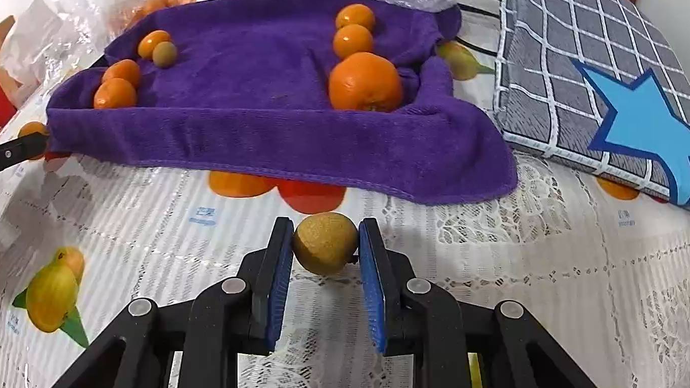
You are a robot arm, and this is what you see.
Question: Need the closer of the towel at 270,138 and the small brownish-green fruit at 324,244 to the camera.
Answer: The small brownish-green fruit

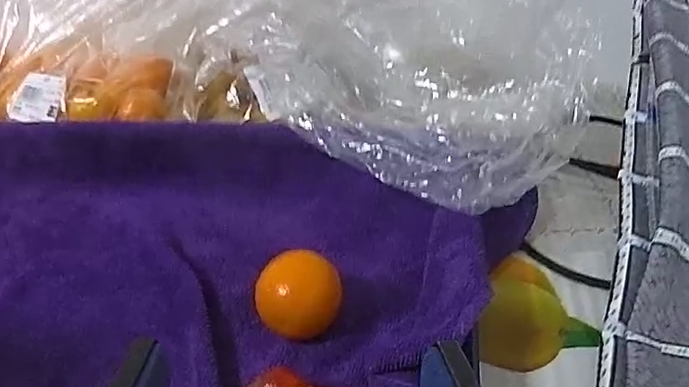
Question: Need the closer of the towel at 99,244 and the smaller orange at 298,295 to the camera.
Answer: The smaller orange

